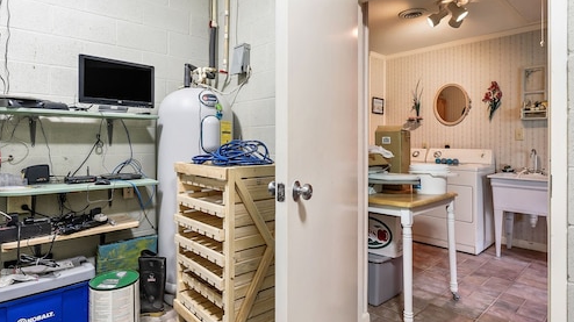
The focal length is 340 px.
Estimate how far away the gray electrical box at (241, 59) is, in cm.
255.9
